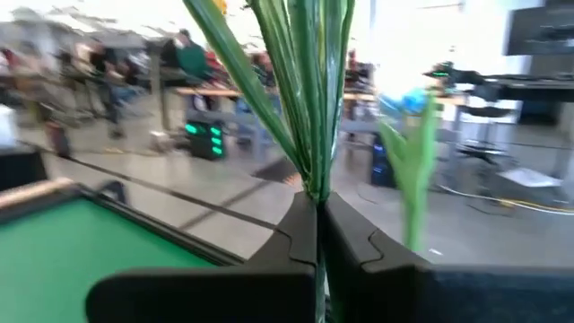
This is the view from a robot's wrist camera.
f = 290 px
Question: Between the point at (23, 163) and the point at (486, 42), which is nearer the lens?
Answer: the point at (23, 163)

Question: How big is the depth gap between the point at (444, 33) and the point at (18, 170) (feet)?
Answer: 3.8 feet

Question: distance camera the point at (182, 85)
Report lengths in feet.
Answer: 12.5 feet

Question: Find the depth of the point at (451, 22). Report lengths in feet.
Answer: 10.4 feet

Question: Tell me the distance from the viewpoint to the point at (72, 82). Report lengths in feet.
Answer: 14.7 feet

